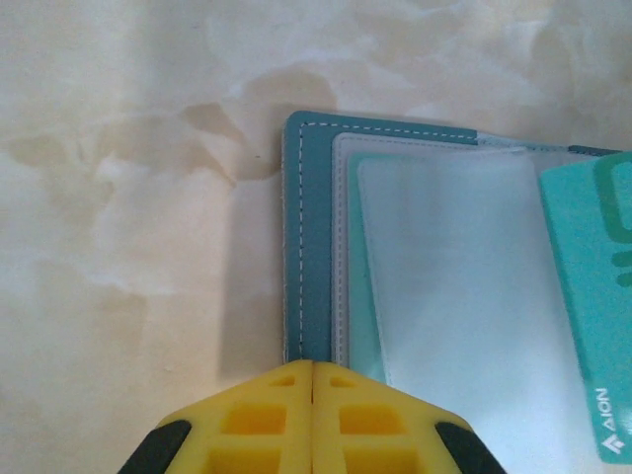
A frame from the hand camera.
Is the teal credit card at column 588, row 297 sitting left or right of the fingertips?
right
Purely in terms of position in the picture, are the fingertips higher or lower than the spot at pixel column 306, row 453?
higher
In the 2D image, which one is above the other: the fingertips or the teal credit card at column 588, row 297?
the teal credit card at column 588, row 297
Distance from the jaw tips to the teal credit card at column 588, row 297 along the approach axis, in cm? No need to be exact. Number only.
2
